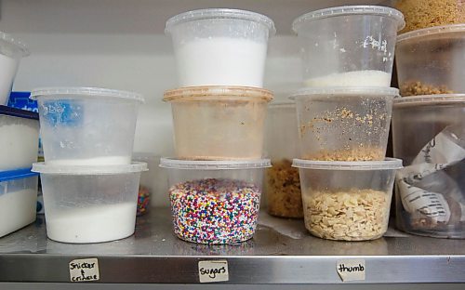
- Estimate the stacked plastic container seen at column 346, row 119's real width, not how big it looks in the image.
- Somewhere near 9.8 cm.
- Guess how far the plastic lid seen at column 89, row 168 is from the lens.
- I'd say 65.6 cm.
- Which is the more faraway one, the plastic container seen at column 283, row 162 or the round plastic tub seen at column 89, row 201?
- The plastic container, it's more distant.
